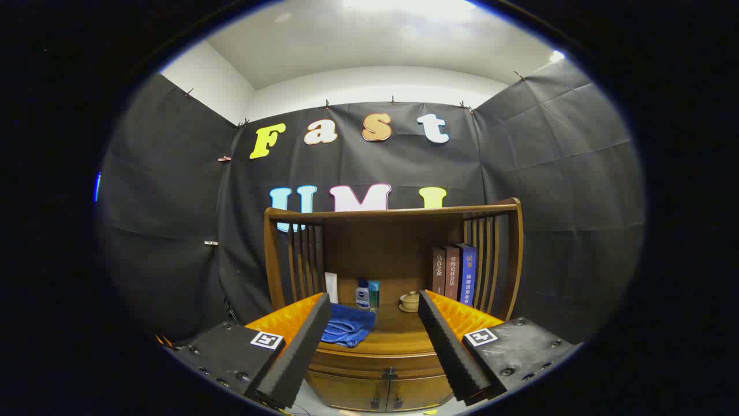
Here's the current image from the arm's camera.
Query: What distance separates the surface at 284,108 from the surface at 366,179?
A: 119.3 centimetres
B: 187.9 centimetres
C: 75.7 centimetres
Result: A: 119.3 centimetres
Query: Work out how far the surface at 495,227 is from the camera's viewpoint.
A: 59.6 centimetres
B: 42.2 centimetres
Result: B: 42.2 centimetres
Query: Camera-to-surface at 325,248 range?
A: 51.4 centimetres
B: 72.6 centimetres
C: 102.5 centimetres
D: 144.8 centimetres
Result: B: 72.6 centimetres
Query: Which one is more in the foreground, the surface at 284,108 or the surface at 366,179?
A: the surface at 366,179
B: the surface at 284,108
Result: A: the surface at 366,179
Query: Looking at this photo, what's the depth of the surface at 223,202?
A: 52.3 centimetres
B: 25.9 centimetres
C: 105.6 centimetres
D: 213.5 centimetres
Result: C: 105.6 centimetres
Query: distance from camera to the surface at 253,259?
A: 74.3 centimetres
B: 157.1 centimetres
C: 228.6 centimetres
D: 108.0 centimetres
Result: D: 108.0 centimetres
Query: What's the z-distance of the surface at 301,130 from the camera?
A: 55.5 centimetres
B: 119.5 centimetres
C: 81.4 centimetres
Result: B: 119.5 centimetres
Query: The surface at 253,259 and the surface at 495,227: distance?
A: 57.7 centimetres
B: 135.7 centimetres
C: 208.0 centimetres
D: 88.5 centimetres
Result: B: 135.7 centimetres
